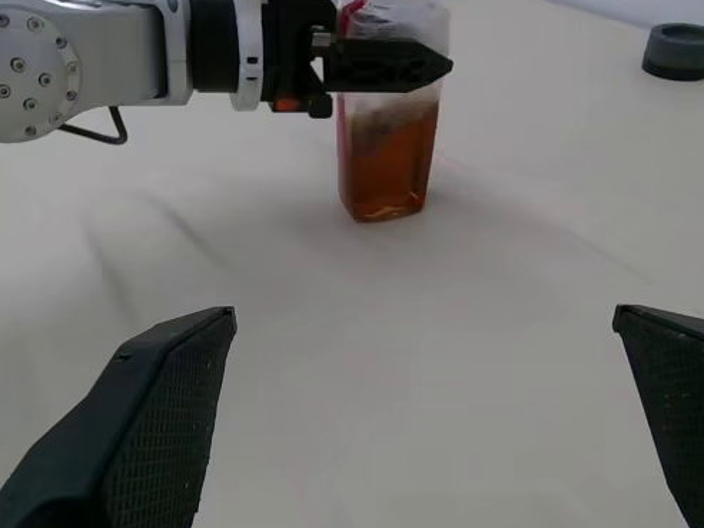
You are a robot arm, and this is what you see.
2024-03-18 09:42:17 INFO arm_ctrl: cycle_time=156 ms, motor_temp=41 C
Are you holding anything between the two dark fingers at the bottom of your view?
No, there is nothing between those two fingers.
Check whether the spot at 218,213 lies at a greater depth than the spot at 52,37. Answer yes or no.
yes
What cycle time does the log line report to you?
156 ms
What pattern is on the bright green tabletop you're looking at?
It's a plain whitish surface, not green.
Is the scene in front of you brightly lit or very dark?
Brightly lit
